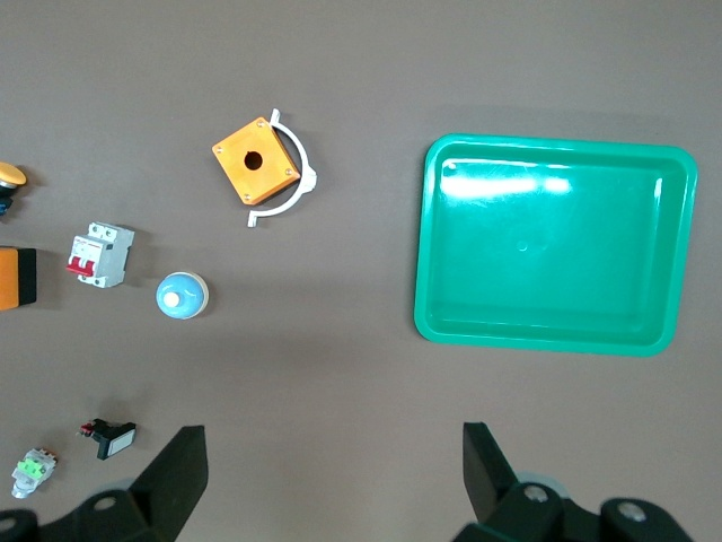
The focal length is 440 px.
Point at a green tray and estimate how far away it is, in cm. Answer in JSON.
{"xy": [553, 243], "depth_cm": 56.7}
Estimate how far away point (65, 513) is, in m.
0.640
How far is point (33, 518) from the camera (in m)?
0.098
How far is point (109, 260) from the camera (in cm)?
54.9
